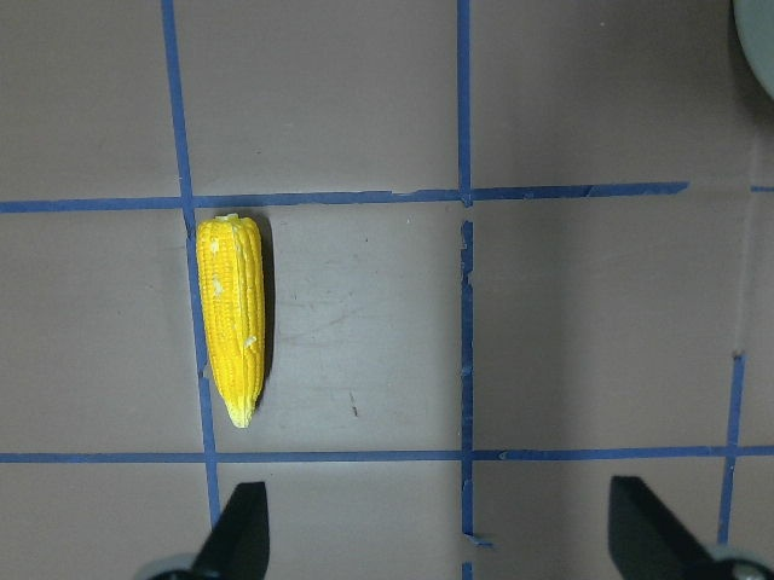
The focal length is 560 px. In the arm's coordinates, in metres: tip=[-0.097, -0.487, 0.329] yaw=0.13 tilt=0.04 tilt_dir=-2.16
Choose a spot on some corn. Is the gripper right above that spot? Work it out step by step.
Corn: at (226, 241)
Where the gripper would land: (417, 302)
Offset right in the image ≈ -0.149 m
Offset up in the image ≈ 0.060 m
Image right, in the arm's axes = (cos(yaw), sin(yaw)) = (cos(0.13), sin(0.13)) = (0.992, 0.130)
Image up, in the arm's axes = (-sin(yaw), cos(yaw)) = (-0.130, 0.992)
Move = offset right × image right + offset up × image up = -0.149 × (0.992, 0.130) + 0.060 × (-0.130, 0.992) = (-0.156, 0.040) m
New position = tip + move = (-0.097, -0.487) + (-0.156, 0.040) = (-0.253, -0.447) m
Distance to move = √((-0.156)² + 0.040²) = 0.161 m
Lined up (within 0.02 m)? 0.161 ≥ 0.02, so no
